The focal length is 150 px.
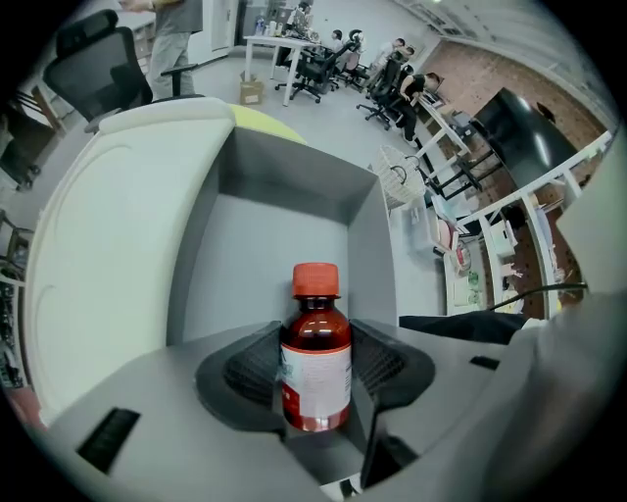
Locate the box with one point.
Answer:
[295, 191]

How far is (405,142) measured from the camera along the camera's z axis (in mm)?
1963

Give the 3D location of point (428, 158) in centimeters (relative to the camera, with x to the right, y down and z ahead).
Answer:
(204.7, -164.5, 198.4)

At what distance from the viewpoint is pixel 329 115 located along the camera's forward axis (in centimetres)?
148.1

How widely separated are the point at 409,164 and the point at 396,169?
8.56 inches

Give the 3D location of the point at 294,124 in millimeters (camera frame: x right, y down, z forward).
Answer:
(-198, -1303, 1241)

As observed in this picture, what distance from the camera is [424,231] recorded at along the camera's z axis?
3.407ft

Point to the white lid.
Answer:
(99,246)

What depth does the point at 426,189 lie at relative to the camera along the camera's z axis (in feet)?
3.604

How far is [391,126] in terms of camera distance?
194.6 cm

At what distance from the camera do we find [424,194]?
1086 mm

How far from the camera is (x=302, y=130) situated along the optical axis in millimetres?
1243

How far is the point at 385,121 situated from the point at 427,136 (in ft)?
3.050

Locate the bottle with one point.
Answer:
[315, 368]

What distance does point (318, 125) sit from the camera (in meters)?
1.340

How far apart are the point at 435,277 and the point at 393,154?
1.257 m

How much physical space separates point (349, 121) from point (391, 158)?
4.054 feet
